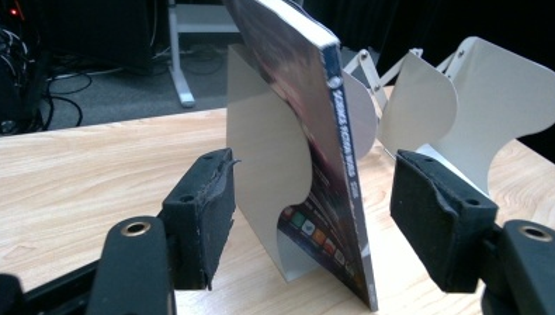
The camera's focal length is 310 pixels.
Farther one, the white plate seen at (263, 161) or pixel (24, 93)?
Pixel (24, 93).
